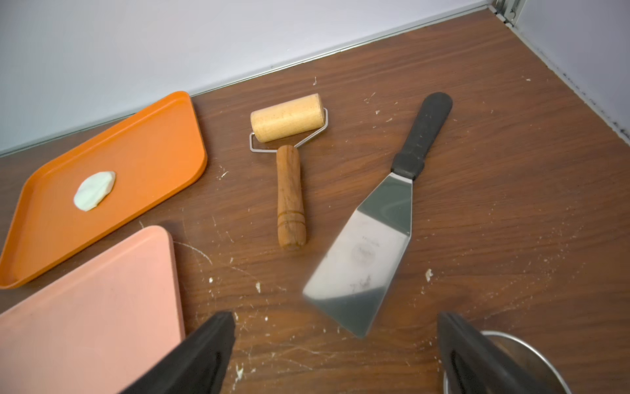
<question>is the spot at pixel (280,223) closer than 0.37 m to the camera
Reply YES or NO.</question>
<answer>YES.</answer>
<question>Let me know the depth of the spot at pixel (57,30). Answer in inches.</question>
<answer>About 14.0 in.</answer>
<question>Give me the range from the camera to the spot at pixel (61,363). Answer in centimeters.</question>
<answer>About 23.1 cm.</answer>
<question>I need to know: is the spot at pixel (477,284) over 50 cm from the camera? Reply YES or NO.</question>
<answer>NO.</answer>
